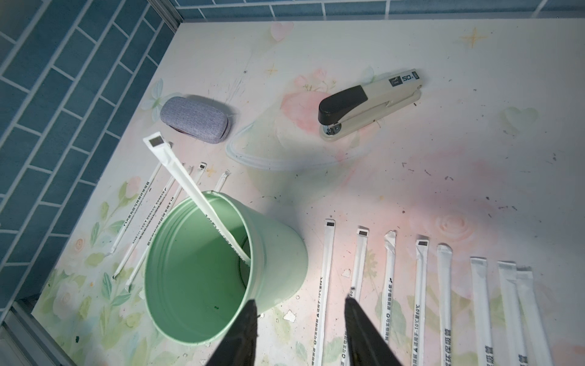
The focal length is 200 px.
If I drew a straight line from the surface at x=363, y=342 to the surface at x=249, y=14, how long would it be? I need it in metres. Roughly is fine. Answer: 0.63
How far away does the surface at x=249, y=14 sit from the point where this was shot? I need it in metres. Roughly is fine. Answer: 0.50
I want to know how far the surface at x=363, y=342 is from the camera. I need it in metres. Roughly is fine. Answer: 0.07
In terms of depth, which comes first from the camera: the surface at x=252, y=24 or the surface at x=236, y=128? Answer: surface at x=236, y=128
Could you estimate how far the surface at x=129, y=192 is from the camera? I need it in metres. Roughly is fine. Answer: 0.43
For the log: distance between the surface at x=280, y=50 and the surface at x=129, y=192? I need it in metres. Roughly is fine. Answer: 0.42
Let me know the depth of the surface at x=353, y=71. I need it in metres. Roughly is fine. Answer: 0.36
